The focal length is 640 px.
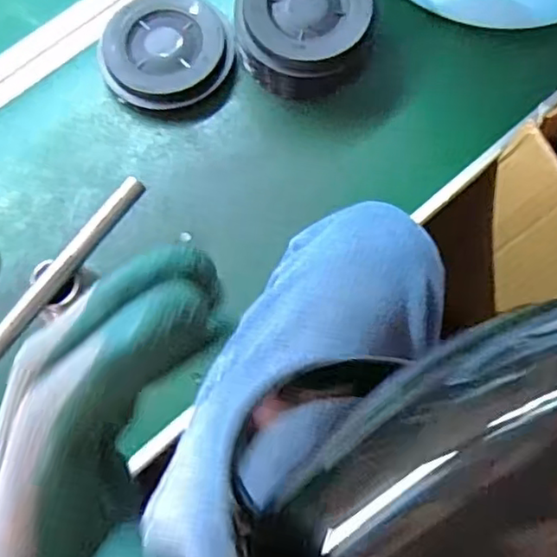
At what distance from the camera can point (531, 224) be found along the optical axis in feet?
1.774

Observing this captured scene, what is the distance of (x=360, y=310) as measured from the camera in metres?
0.395

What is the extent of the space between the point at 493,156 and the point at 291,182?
0.613 feet

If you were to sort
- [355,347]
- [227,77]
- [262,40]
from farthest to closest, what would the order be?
[227,77]
[262,40]
[355,347]

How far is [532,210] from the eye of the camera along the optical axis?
0.537 metres

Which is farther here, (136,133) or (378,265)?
(136,133)

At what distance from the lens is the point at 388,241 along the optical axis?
1.322 ft

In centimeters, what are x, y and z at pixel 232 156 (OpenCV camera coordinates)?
(-4.2, -11.3, 57.9)

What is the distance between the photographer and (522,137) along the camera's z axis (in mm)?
537

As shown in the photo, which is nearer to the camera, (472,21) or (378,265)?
(378,265)

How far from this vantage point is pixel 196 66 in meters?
0.564

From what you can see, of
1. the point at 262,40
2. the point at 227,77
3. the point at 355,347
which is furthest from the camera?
the point at 227,77

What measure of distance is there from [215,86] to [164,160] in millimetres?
83

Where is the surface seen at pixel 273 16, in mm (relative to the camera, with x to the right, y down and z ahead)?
(-4, -223, 530)

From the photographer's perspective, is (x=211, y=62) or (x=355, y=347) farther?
(x=211, y=62)

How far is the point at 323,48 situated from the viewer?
0.517m

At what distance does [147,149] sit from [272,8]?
0.539 ft

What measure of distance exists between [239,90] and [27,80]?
0.200 metres

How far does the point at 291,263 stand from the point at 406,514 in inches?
10.05

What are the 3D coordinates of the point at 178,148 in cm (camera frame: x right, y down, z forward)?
(-9.0, -11.8, 57.1)

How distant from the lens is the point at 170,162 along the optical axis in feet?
1.865

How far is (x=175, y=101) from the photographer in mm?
566

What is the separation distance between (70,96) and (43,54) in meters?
0.058
